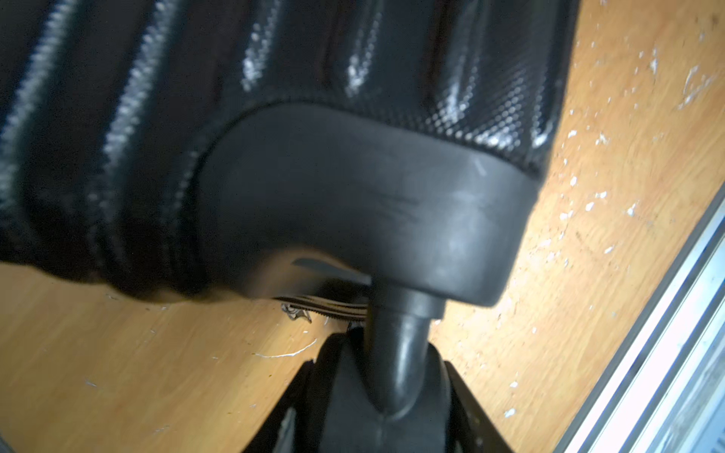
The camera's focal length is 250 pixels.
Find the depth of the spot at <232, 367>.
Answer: ~26.0 cm.
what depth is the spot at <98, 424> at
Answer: ~25.7 cm.
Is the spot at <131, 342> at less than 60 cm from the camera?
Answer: Yes.
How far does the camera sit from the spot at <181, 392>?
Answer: ~25.8 cm.
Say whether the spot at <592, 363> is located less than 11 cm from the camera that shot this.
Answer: No.
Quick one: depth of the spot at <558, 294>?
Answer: ~26.0 cm.
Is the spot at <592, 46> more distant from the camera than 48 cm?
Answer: No.
